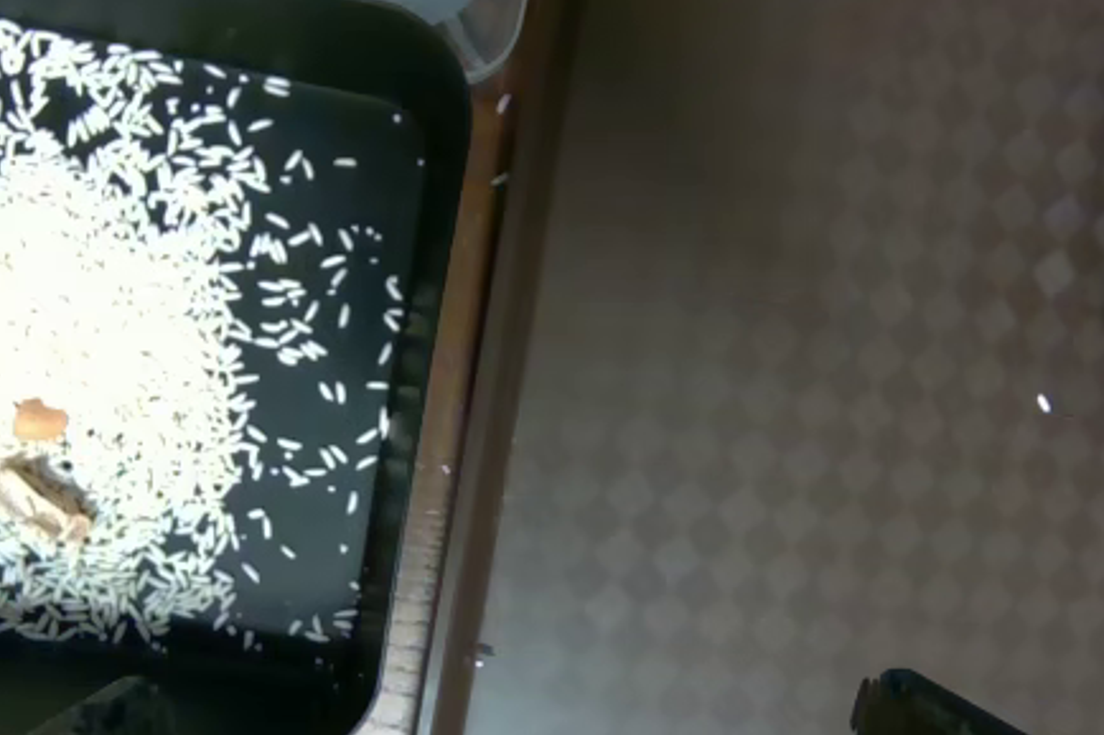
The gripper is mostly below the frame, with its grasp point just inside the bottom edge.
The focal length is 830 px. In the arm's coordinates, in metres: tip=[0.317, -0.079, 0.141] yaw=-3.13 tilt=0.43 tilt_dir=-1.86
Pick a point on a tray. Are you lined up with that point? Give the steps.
Tray: pixel (268, 690)
Spot straight below the gripper: (438, 519)
Error right in the picture ≈ -0.049 m
Error up in the picture ≈ -0.048 m
Picture right, in the arm's axes = (cos(yaw), sin(yaw)) = (cos(-3.13), sin(-3.13)) = (-1.000, -0.012)
Picture up, in the arm's axes = (-sin(yaw), cos(yaw)) = (0.012, -1.000)
Move = error right * picture right + error up * picture up = -0.049 * (-1.000, -0.012) + (-0.048) * (0.012, -1.000) = (0.048, 0.049) m
Goal = tip + move = (0.317, -0.079) + (0.048, 0.049) = (0.365, -0.030) m
Distance to move = sqrt(0.048^2 + 0.049^2) = 0.069 m
Lined up (within 0.02 m)? 0.069 >= 0.02, so no
